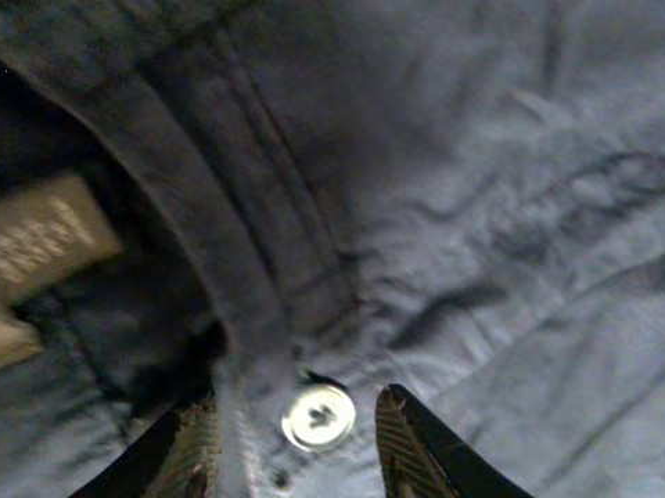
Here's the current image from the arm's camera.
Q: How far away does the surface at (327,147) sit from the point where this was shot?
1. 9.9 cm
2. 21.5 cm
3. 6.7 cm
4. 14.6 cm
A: 1
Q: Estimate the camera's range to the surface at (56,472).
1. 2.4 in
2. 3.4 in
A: 2
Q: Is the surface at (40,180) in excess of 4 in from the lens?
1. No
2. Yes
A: 1
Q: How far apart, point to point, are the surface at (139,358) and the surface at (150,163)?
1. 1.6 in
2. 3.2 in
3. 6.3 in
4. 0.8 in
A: 1
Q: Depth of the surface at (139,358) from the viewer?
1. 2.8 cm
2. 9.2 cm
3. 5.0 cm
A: 2
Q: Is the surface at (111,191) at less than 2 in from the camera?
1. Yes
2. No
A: 2
